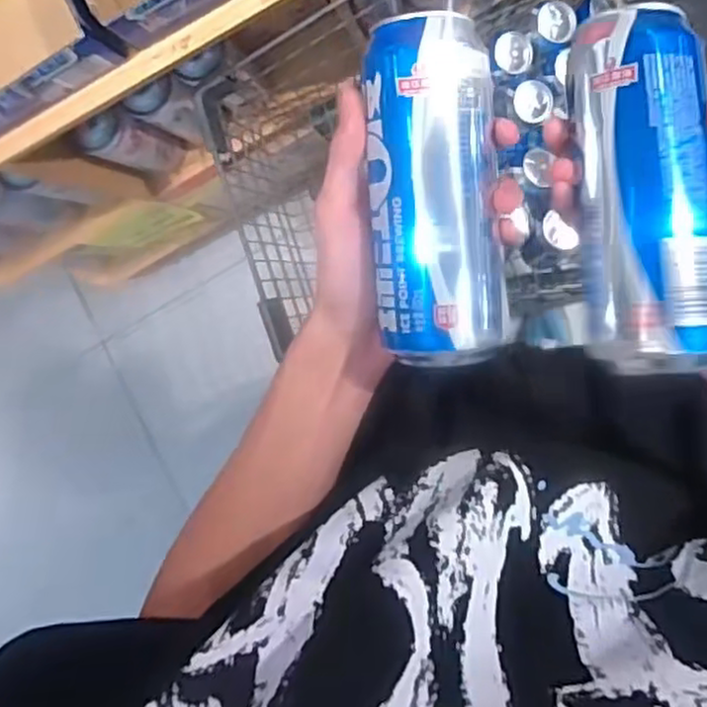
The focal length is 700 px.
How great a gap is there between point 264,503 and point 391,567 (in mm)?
111

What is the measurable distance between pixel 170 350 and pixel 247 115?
670 mm

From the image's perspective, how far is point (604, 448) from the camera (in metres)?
0.495

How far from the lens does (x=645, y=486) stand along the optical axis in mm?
448

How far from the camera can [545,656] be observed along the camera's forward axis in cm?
31.4

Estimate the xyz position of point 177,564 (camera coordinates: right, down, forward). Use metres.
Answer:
(-0.095, 0.111, 0.421)

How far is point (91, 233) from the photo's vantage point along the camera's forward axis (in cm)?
112.9

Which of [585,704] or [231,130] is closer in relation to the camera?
[585,704]

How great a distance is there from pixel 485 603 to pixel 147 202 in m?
0.942

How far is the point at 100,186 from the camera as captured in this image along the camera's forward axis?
1011mm

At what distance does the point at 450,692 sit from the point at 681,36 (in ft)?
0.991

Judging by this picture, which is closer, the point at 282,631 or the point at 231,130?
the point at 282,631

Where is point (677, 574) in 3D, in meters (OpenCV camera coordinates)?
(0.163, 0.106, 0.364)

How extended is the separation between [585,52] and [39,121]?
2.029ft

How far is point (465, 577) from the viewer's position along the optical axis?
0.324 m

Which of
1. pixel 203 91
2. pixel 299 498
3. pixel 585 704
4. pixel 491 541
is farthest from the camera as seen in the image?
pixel 203 91

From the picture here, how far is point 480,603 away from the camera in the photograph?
1.073 feet

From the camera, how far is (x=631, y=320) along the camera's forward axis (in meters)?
0.312

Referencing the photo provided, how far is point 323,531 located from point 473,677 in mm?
92

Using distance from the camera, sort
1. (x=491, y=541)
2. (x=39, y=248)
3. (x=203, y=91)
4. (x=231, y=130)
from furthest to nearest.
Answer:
1. (x=39, y=248)
2. (x=231, y=130)
3. (x=203, y=91)
4. (x=491, y=541)

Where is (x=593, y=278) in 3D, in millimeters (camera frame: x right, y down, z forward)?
(112, -36, 318)

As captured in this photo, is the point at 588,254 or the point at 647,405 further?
the point at 647,405

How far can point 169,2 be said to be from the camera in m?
0.626
